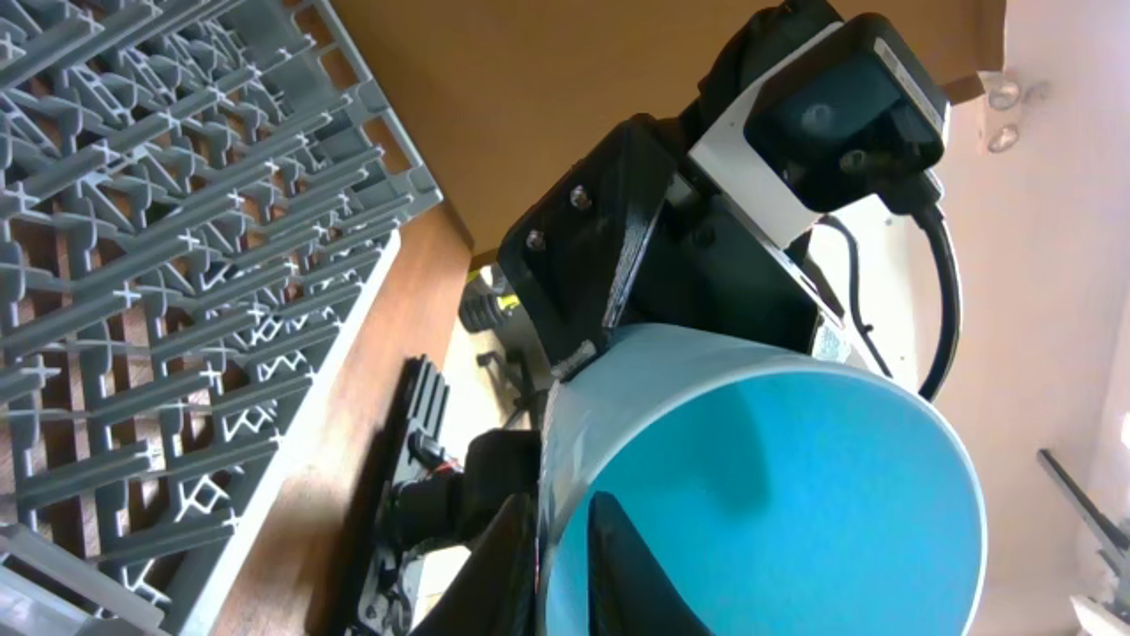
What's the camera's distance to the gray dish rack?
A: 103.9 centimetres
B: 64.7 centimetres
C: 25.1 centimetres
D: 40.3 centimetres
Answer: D
